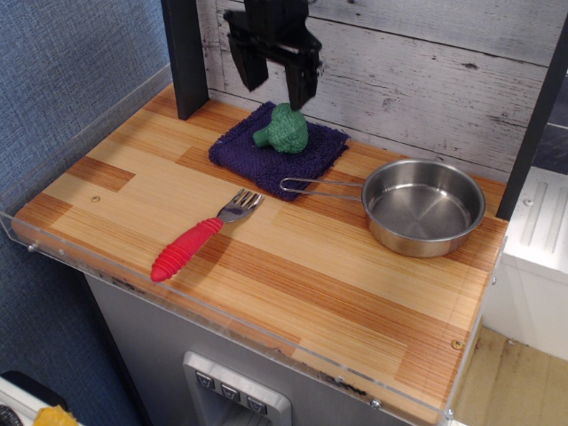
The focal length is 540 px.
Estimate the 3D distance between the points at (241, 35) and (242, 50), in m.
0.013
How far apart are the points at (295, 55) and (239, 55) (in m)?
0.063
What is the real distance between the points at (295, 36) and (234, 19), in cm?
6.3
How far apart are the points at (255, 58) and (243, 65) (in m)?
0.016
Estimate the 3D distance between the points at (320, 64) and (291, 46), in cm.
2.8
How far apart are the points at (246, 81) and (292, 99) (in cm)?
5.7
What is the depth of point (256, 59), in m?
0.487
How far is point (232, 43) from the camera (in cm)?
46.6
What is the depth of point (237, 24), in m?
0.454
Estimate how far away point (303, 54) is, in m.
0.431
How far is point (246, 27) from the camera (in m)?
0.449
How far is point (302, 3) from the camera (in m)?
0.438
